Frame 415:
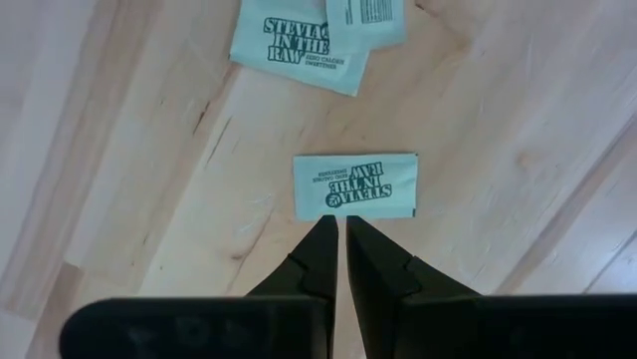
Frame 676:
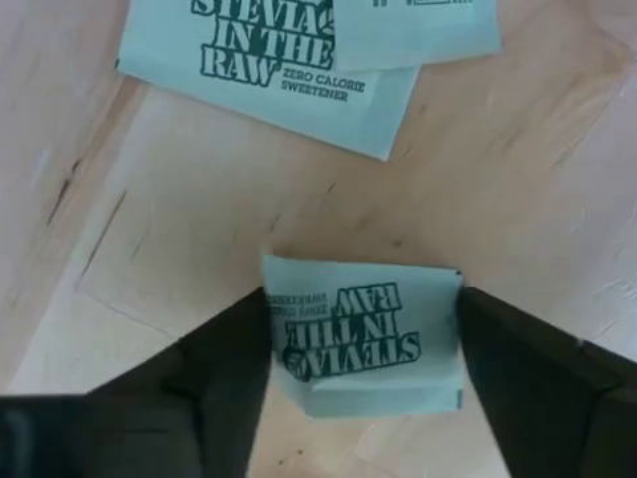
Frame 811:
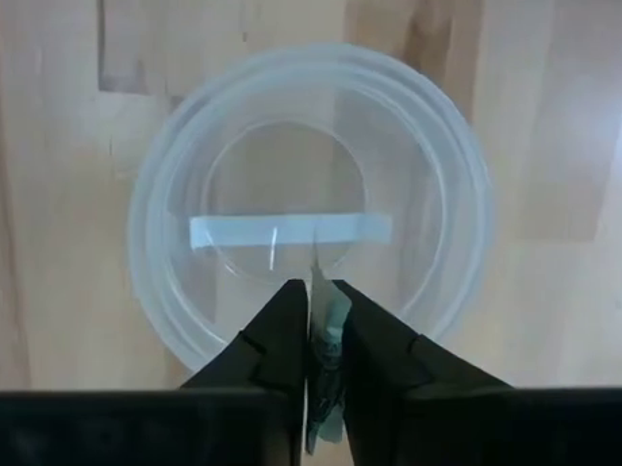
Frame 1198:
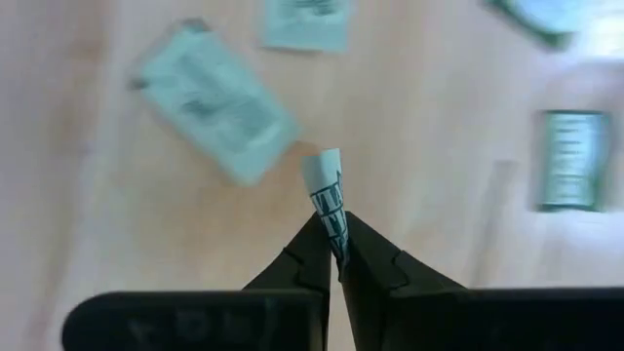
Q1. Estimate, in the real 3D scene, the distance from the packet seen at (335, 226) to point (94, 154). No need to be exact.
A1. approximately 102 mm

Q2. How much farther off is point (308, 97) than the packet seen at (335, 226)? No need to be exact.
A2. approximately 49 mm

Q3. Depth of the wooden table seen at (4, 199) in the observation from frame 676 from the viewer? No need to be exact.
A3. approximately 106 mm

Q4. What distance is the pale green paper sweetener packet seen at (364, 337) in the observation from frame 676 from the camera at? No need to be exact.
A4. approximately 98 mm

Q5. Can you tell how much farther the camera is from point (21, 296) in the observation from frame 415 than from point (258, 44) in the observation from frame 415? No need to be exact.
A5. approximately 34 mm

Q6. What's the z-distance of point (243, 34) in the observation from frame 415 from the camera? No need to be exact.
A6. approximately 151 mm

